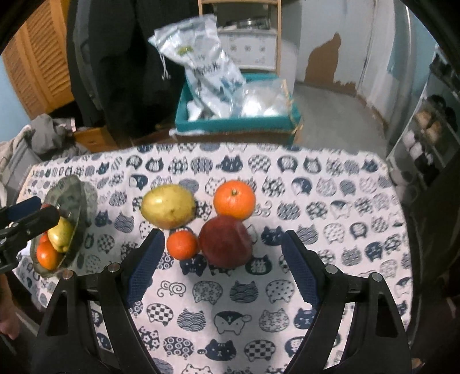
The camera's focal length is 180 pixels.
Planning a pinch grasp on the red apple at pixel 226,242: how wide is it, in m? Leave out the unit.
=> 0.063
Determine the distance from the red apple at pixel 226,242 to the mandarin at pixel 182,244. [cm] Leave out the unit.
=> 6.3
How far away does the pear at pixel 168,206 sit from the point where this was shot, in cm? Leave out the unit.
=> 23.1
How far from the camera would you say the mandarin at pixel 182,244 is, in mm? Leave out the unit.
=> 224
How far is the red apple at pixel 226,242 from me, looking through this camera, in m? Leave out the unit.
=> 0.202
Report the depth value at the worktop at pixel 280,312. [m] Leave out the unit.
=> 0.190
